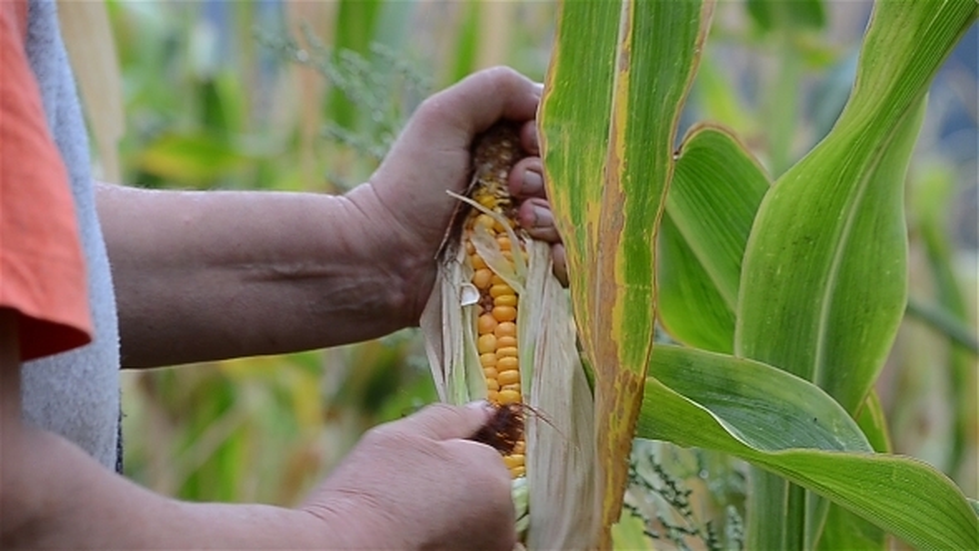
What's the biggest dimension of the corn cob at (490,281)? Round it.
17 centimetres.
